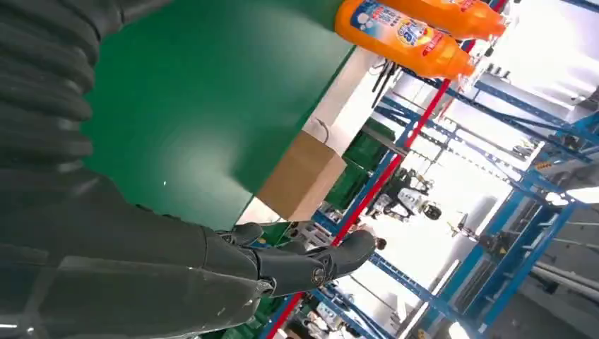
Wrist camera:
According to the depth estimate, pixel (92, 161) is thirty-seven centimetres from the camera.
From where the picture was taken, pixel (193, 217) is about sixty-three centimetres away.
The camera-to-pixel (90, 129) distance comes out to thirty-four centimetres.
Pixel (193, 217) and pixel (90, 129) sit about thirty-two centimetres from each other.
